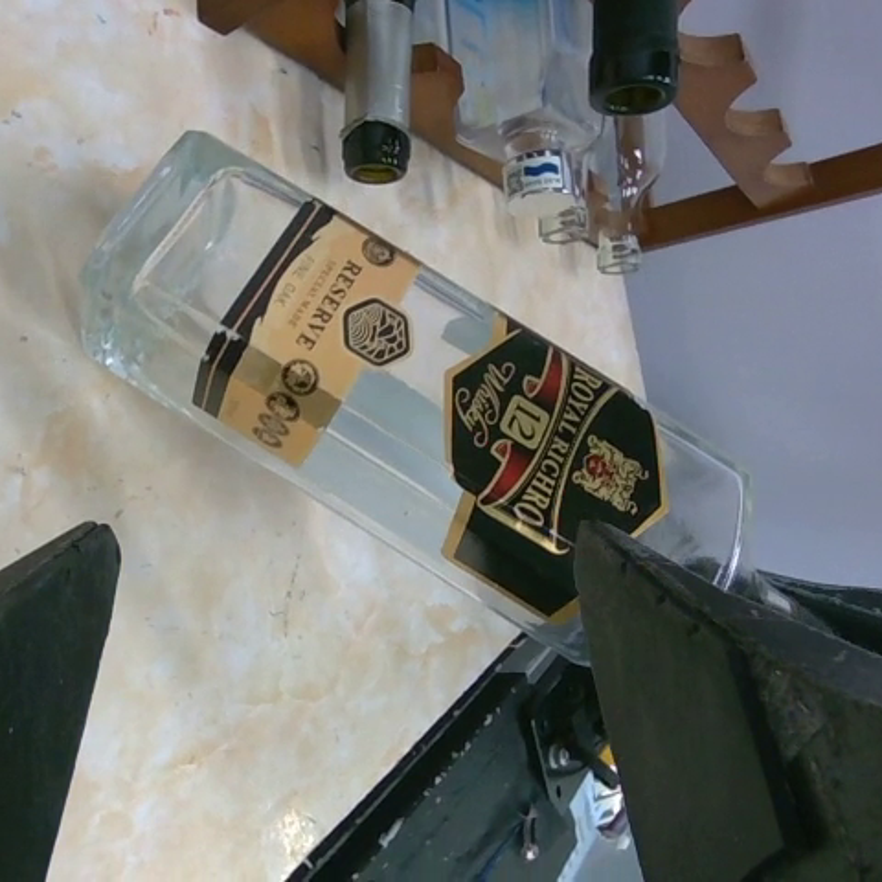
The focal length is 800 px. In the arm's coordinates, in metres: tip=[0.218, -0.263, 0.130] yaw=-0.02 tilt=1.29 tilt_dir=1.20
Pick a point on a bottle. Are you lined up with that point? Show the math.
Bottle: pixel (263, 313)
Where the gripper would land if it went straight down: (20, 579)
Offset right in the picture ≈ 0.017 m
Offset up in the picture ≈ 0.064 m
Picture right, in the arm's axes = (cos(yaw), sin(yaw)) = (cos(-0.02), sin(-0.02)) = (1.000, -0.020)
Picture up, in the arm's axes = (-sin(yaw), cos(yaw)) = (0.020, 1.000)
Move = offset right * picture right + offset up * picture up = 0.017 * (1.000, -0.020) + 0.064 * (0.020, 1.000) = (0.018, 0.064) m
Goal = tip + move = (0.218, -0.263) + (0.018, 0.064) = (0.236, -0.199) m
Distance to move = sqrt(0.018^2 + 0.064^2) = 0.066 m
Lined up (within 0.02 m)? 0.066 >= 0.02, so no
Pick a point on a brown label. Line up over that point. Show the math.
Brown label: pixel (316, 322)
Where the gripper would land if it went straight down: (20, 579)
Offset right in the picture ≈ 0.027 m
Offset up in the picture ≈ 0.063 m
Picture right, in the arm's axes = (cos(yaw), sin(yaw)) = (cos(-0.02), sin(-0.02)) = (1.000, -0.020)
Picture up, in the arm's axes = (-sin(yaw), cos(yaw)) = (0.020, 1.000)
Move = offset right * picture right + offset up * picture up = 0.027 * (1.000, -0.020) + 0.063 * (0.020, 1.000) = (0.028, 0.062) m
Goal = tip + move = (0.218, -0.263) + (0.028, 0.062) = (0.246, -0.201) m
Distance to move = sqrt(0.028^2 + 0.062^2) = 0.068 m
Lined up before moving (within 0.02 m)? 0.068 >= 0.02, so no
